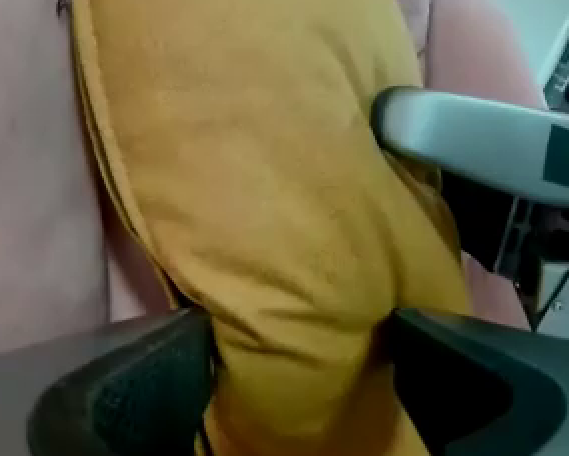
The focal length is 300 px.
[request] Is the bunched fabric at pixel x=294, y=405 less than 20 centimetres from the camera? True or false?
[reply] True
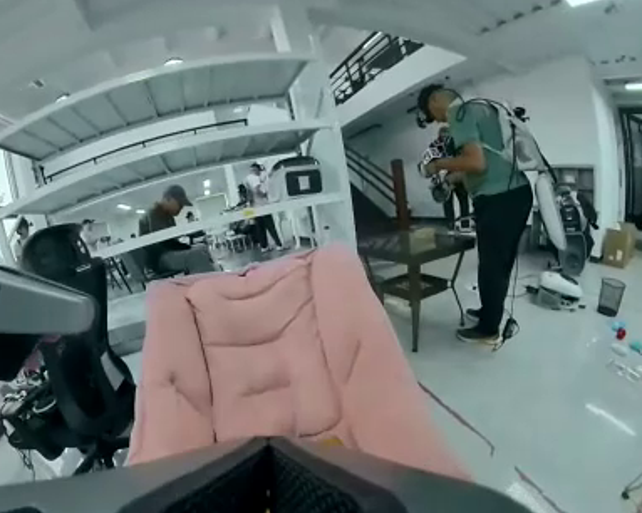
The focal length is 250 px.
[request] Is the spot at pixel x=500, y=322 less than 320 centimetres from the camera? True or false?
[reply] True
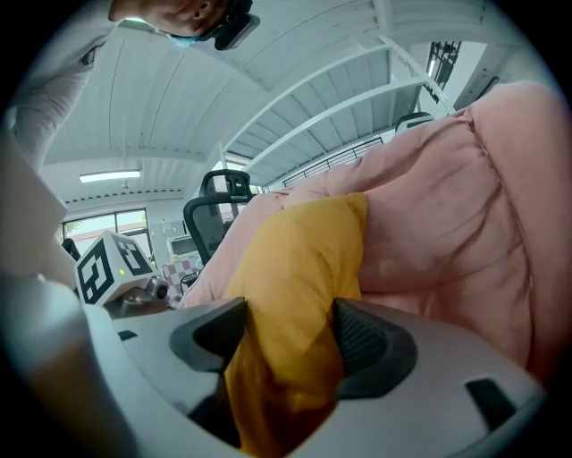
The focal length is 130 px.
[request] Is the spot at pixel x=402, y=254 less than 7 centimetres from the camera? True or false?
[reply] False
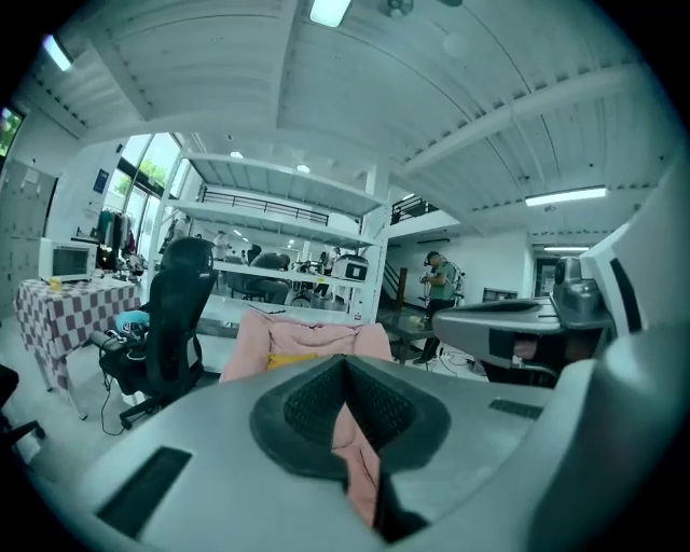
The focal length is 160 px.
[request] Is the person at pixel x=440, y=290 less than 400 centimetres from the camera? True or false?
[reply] True
